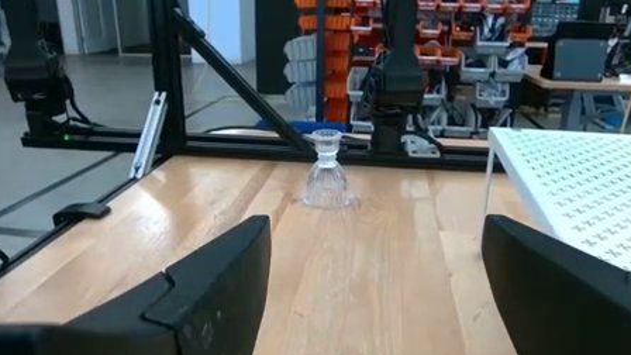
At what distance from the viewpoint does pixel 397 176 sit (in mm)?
695

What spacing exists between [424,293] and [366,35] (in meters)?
2.108

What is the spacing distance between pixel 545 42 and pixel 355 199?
2.014 meters

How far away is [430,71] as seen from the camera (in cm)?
229.4

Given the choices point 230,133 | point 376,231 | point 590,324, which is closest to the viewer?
point 590,324

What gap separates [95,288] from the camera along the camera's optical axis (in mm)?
427

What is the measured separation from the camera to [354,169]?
72.1 centimetres

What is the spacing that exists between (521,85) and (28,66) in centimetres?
214.3

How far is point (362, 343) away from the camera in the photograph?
0.358 meters

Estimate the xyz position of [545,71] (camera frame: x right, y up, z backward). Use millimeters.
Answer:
(1115, 514, -2120)

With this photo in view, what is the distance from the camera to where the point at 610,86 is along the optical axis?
6.588ft

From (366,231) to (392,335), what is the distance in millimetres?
176

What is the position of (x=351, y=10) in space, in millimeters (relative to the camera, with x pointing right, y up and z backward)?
(191, 880, -2338)

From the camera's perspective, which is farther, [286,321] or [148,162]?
[148,162]

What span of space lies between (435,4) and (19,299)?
7.137ft

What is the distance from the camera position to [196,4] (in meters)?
4.694

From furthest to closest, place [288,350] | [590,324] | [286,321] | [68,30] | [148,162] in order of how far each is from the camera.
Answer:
1. [68,30]
2. [148,162]
3. [286,321]
4. [288,350]
5. [590,324]

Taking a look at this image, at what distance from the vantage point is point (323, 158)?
1.947 ft

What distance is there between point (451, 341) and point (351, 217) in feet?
0.756

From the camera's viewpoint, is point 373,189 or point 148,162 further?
point 148,162

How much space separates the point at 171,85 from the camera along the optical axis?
743 millimetres

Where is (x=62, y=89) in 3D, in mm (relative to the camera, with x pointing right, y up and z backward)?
(-449, 157, -808)
